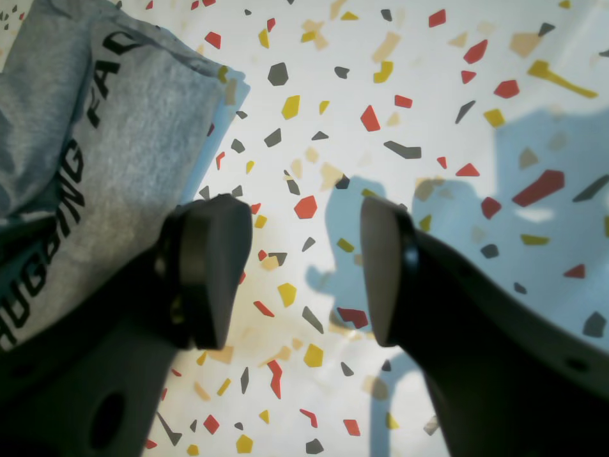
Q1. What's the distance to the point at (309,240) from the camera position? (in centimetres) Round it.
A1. Roughly 21 centimetres from the viewpoint.

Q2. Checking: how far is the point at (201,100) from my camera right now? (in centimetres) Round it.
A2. Roughly 22 centimetres from the viewpoint.

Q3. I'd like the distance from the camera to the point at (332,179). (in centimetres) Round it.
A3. Depth: 21 centimetres.

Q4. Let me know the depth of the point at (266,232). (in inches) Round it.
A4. Maybe 9 inches.

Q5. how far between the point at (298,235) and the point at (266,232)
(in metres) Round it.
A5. Somewhere around 0.02 metres.

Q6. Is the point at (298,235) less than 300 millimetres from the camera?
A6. Yes

